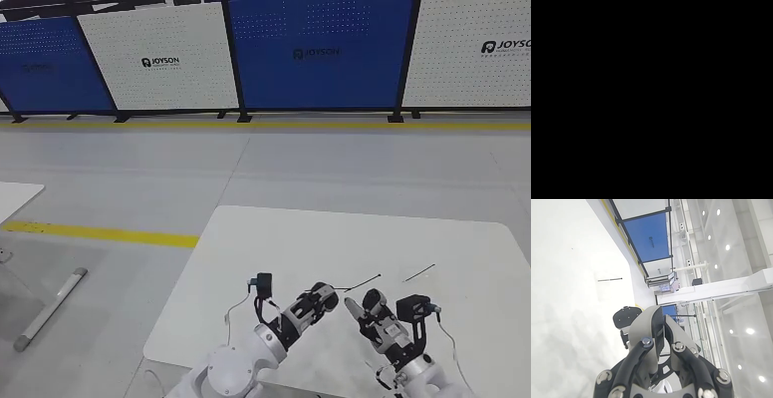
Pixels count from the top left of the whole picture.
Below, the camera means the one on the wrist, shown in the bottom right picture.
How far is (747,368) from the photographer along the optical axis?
3.179 meters

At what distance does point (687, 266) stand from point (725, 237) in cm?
144.7

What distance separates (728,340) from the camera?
387.8 cm

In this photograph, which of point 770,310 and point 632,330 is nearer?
point 632,330

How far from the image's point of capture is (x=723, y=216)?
383.7 centimetres

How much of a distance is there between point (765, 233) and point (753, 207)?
0.725 metres

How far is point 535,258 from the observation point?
0.733 ft

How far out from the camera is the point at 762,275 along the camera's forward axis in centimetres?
257.9

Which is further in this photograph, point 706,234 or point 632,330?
point 706,234

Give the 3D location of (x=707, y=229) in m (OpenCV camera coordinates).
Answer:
(2.087, -2.508, 4.476)

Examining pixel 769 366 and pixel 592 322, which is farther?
pixel 769 366

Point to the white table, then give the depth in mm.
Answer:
(534,246), 227 mm

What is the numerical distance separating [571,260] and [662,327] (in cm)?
29.0

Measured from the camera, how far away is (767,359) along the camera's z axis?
264.8 cm

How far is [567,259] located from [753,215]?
14.269ft

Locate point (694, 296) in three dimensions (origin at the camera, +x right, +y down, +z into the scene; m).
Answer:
(1.184, -0.018, 3.182)

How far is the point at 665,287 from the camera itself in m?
3.533

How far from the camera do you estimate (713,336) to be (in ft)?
13.577
